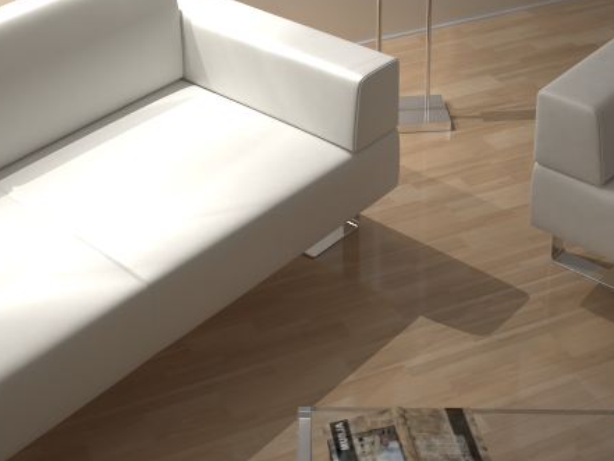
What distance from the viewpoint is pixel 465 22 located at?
458cm

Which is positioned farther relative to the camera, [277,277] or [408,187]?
[408,187]

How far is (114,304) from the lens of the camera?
261 cm

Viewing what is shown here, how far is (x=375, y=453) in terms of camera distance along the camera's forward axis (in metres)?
2.39

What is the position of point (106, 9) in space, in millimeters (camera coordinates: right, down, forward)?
(-525, -570, 3140)

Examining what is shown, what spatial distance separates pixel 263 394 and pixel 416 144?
1193 mm

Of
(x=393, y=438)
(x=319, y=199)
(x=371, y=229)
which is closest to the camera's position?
(x=393, y=438)

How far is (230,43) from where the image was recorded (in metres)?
3.24

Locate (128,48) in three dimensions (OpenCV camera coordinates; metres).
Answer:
(-0.47, -0.48, 3.21)

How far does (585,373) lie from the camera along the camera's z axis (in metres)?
3.00

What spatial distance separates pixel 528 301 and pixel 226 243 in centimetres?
86

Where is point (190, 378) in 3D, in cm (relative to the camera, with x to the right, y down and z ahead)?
(-28, 34, 300)

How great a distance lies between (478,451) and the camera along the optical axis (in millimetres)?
2403

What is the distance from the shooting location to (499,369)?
3.02 meters

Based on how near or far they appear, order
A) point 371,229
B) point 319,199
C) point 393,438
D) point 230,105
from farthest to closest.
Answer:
1. point 371,229
2. point 230,105
3. point 319,199
4. point 393,438

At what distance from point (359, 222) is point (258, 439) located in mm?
865

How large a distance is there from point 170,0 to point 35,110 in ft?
1.70

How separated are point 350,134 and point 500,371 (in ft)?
2.14

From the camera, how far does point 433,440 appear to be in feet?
7.91

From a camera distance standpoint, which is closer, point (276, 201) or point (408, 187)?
point (276, 201)

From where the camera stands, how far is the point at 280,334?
3.12 m

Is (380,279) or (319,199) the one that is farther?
(380,279)

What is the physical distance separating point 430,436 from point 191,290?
64cm
